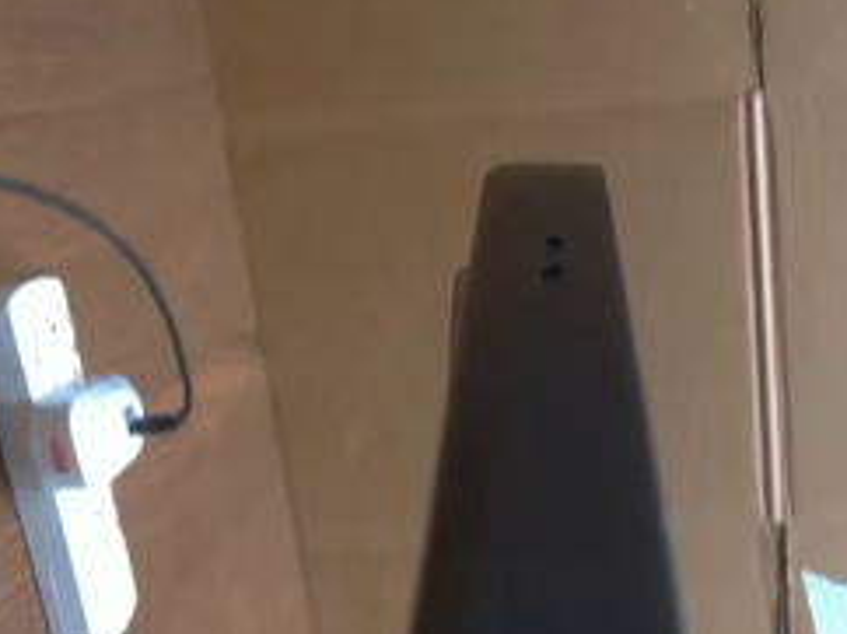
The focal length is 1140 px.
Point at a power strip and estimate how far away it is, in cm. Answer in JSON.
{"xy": [61, 415], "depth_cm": 56.9}
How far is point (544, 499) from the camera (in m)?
0.085
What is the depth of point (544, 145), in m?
0.916
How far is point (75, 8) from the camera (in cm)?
70.6
